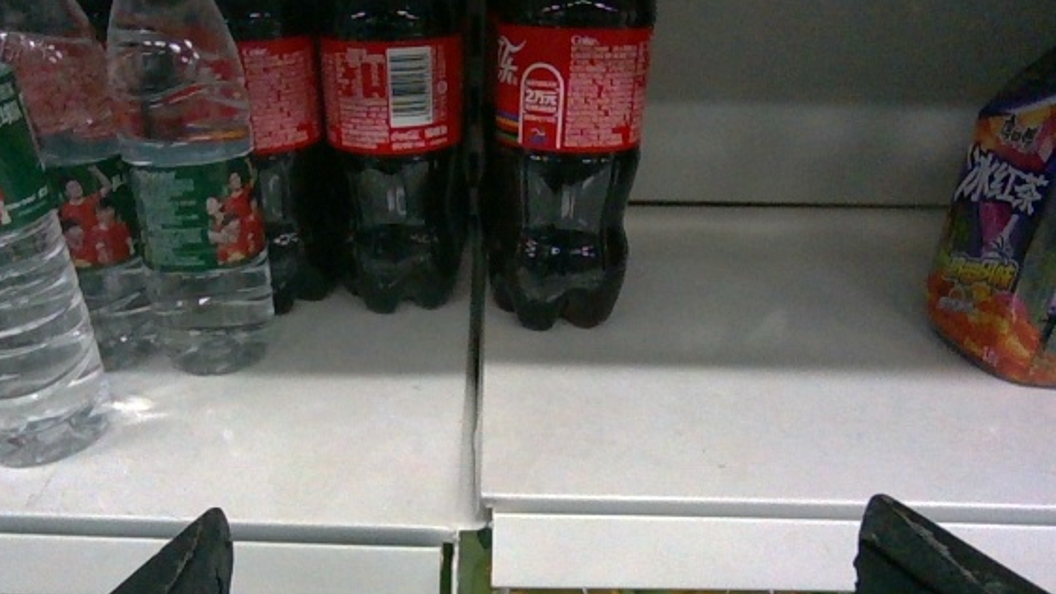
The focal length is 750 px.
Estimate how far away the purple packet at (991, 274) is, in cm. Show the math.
Real span: about 13.9 cm
Edge pixels: (991, 100), (991, 373)
Span in the image = 373 - 100 = 273 px
Depth = focal length * real span / span in the image = 750 * 13.9 / 273 = 38.2 cm
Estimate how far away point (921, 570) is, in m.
0.09
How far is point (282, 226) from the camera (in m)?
0.44
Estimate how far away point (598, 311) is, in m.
0.43
